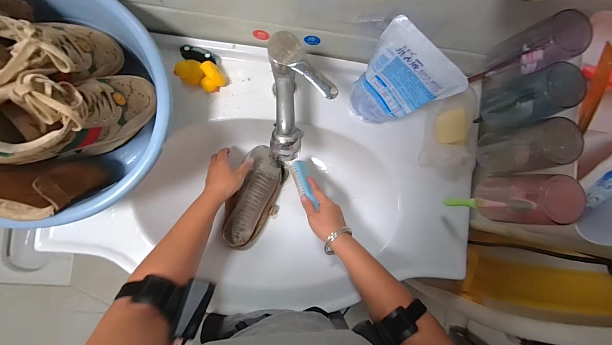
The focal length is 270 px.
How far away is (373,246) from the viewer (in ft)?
1.94

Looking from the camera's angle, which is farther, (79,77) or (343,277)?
(343,277)

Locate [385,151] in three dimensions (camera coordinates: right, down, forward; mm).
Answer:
(164, -43, 551)

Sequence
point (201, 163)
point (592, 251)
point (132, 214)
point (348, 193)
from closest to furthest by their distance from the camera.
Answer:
point (592, 251)
point (132, 214)
point (201, 163)
point (348, 193)

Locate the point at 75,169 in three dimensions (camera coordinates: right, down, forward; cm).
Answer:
(-34.4, -0.4, 40.0)

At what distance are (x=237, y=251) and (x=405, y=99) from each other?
42.9 cm

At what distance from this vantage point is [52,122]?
0.31 metres

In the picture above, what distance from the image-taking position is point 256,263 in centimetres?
55.4

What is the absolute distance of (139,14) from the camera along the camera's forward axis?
0.43 meters

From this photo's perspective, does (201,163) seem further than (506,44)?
Yes

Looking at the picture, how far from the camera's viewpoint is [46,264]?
4.075ft

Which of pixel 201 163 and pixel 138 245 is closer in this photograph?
pixel 138 245

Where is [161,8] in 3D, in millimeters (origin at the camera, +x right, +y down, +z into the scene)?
(-235, -266, 436)

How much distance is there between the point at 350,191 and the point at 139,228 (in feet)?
1.43

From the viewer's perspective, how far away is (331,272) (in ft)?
1.78

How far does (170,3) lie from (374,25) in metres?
0.33

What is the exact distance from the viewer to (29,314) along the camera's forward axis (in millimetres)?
1300

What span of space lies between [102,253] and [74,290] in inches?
42.98

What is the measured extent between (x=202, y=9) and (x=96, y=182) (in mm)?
331

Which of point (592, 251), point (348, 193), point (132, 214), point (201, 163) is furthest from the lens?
point (348, 193)

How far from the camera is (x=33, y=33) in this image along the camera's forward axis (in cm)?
29.9

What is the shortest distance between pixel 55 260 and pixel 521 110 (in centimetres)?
177.8

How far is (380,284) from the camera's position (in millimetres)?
419
